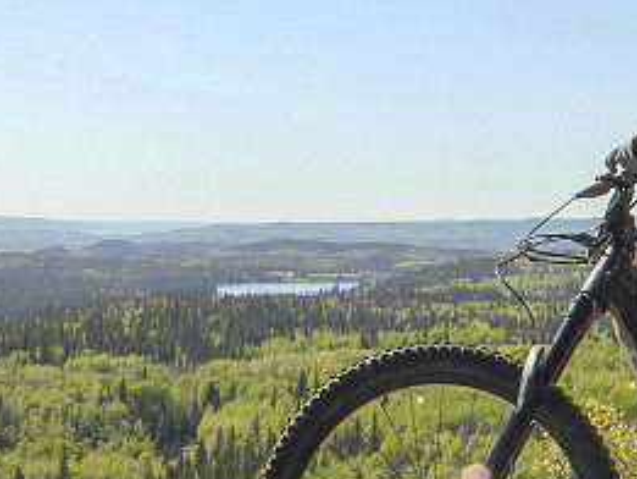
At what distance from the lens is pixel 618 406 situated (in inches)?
302

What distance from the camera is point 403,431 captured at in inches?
162

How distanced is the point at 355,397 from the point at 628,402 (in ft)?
14.8

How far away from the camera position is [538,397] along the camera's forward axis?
407 cm

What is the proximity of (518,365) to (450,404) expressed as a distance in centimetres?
31

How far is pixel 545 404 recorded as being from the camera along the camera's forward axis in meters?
4.09

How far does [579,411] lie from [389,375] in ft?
2.43

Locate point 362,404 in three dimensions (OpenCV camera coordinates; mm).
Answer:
(165, 623, 4026)

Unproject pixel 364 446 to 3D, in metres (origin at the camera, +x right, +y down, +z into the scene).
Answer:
(0.18, 0.79, 4.08)

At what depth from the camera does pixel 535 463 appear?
4129 millimetres

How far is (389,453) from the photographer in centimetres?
413

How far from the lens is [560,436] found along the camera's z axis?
4.13 metres

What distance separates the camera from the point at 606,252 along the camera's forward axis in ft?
14.0

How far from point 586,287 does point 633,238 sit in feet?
0.85

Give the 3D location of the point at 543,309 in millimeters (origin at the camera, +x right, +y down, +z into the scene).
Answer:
(966, 304, 4638)

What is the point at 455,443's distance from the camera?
4.16 m
